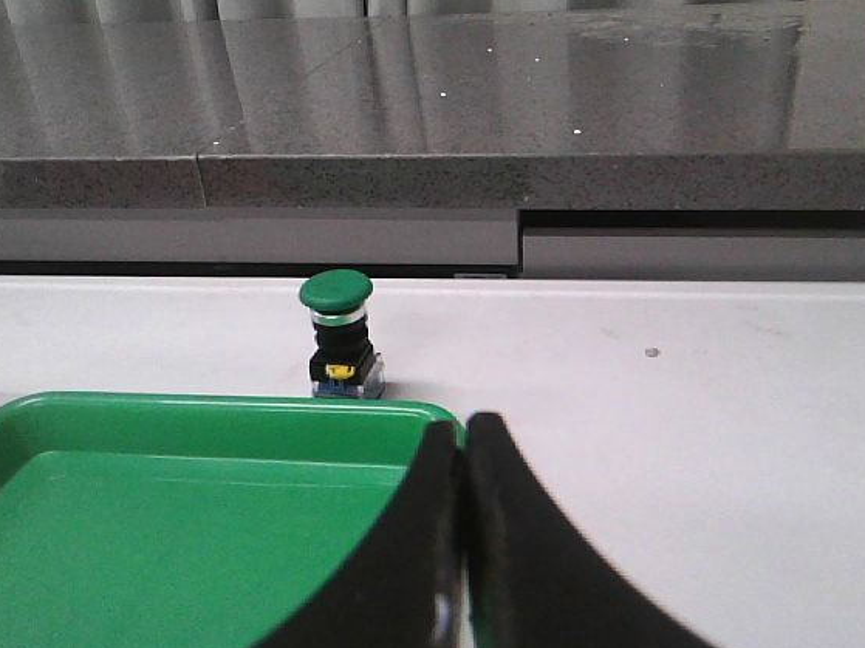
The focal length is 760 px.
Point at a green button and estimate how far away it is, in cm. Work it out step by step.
Pixel: (335, 291)
Endpoints: (300, 291), (372, 291)
Size in pixels = 372 - 300 = 72 px
Actual size: about 3.7 cm
Depth = focal length * actual size / size in pixels = 760 * 3.7 / 72 = 39.1 cm
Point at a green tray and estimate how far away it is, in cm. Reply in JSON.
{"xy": [140, 523], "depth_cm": 35.6}
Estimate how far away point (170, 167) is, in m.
0.541
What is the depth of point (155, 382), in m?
0.461
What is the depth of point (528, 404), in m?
0.425
